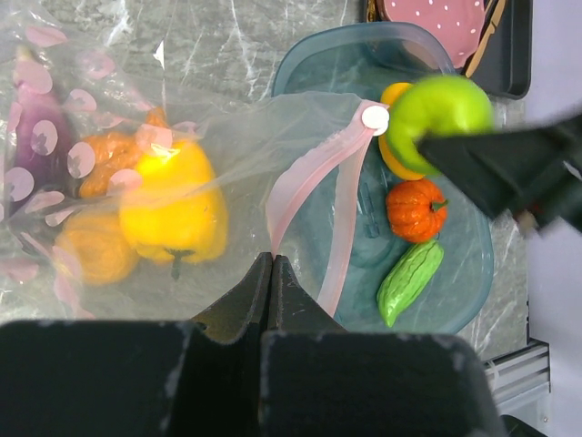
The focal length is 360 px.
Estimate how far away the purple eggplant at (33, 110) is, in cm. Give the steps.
True size ~ 12.0 cm
Opposite edges: (29, 50), (40, 188)
Size in pixels = sqrt((40 - 29)**2 + (188 - 50)**2) = 138 px
Distance = focal length * true size / size in pixels = 360 * 12.0 / 138 = 31.3 cm
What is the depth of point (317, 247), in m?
0.43
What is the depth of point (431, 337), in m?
0.03
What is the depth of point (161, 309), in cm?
35.2
